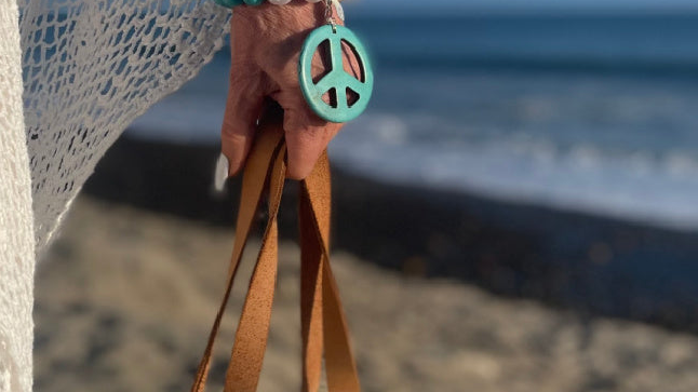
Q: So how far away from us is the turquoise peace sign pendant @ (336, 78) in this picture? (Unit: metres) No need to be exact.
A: 0.67 m
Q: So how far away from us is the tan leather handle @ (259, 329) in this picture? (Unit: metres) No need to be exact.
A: 0.72 m
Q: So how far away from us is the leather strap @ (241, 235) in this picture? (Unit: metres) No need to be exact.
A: 0.74 m
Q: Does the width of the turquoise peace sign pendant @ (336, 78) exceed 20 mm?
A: Yep
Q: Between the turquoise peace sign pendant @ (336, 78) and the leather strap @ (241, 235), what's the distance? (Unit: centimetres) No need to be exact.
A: 12 cm
